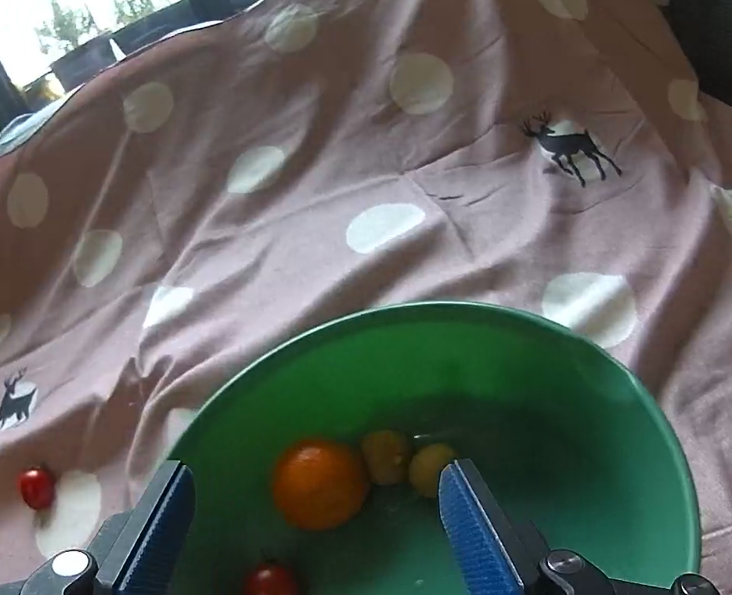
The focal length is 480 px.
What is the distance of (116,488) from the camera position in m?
0.268

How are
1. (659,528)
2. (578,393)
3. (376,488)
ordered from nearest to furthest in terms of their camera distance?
(659,528) → (578,393) → (376,488)

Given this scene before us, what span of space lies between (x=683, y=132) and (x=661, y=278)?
0.222 m

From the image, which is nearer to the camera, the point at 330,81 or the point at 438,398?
the point at 438,398

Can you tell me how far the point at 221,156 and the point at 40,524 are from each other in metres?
0.401

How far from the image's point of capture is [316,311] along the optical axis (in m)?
0.315

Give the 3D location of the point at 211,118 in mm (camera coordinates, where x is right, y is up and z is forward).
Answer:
(-171, 208, 506)

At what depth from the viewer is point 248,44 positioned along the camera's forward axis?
51.4cm

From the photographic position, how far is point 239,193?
1.526 feet

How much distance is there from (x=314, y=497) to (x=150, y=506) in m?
0.123

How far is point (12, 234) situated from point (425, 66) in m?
0.532

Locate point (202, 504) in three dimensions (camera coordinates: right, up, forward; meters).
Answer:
(-0.071, -0.090, 0.188)

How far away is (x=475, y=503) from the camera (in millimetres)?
94

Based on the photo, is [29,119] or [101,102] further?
[29,119]

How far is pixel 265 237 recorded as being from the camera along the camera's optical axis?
0.427m

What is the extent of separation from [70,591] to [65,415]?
0.960ft

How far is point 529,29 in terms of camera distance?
41.2 cm

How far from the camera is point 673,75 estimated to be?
408 mm

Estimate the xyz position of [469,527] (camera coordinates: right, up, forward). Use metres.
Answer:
(0.022, -0.047, 0.091)

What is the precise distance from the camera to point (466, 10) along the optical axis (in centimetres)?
43.4

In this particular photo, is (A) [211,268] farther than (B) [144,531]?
Yes

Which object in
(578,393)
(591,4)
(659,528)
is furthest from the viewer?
(591,4)

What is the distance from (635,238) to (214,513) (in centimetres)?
33.4
